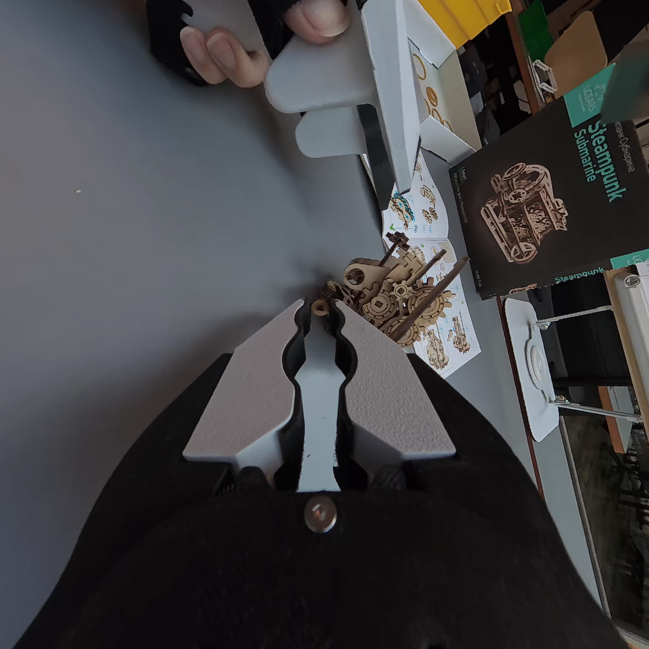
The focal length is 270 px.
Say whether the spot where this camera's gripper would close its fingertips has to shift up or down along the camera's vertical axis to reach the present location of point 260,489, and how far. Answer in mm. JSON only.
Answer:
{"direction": "down", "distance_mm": 48}

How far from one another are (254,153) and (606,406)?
171.9cm

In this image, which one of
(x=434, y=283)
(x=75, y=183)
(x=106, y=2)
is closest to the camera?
(x=75, y=183)

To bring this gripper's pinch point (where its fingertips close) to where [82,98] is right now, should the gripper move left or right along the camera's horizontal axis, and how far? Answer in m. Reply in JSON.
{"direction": "left", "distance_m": 0.113}

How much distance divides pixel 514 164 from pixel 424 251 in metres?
0.174

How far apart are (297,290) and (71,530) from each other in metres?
0.152

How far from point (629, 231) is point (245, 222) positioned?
14.26 inches

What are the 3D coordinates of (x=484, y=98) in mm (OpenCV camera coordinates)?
(346, -490, 591)

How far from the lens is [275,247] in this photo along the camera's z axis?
0.598ft

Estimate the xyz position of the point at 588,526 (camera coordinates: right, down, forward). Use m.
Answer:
(3.045, 2.328, 3.139)

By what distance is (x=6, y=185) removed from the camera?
0.108m

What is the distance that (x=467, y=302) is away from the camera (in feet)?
1.167

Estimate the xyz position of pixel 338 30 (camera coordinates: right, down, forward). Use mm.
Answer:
(5, -118, 109)

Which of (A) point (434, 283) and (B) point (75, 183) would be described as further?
(A) point (434, 283)

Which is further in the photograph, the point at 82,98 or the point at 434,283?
the point at 434,283

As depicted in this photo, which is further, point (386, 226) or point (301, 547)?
point (386, 226)

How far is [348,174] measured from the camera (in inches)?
9.74

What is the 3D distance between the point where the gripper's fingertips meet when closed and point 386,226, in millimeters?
148

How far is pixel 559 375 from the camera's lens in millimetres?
1135

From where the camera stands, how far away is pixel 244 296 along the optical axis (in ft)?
0.532

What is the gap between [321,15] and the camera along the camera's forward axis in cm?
10.5

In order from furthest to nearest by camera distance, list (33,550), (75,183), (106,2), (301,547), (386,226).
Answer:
(386,226), (106,2), (75,183), (33,550), (301,547)

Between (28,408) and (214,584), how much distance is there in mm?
109

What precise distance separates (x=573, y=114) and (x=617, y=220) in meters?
0.125

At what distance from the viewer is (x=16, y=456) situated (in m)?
0.096

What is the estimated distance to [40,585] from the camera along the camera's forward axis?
94 millimetres

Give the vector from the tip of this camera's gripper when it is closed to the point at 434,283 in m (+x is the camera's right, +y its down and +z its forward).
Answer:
(0.125, -0.033, 0.151)
